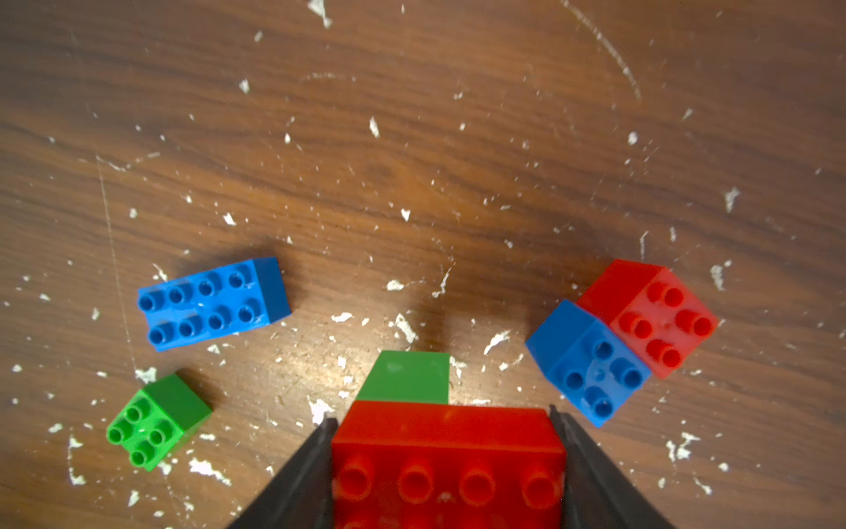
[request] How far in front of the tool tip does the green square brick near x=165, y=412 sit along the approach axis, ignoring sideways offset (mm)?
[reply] 44
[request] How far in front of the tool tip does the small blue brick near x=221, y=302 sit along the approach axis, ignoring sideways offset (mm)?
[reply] 61
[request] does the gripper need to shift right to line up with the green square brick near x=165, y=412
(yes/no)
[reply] no
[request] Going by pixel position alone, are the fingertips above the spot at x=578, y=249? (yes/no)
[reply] no
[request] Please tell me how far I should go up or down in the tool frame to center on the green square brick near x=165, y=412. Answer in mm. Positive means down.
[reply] 45
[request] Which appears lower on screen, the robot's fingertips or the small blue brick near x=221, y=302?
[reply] the robot's fingertips
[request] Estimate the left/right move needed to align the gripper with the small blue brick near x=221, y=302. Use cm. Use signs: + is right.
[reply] -10.9
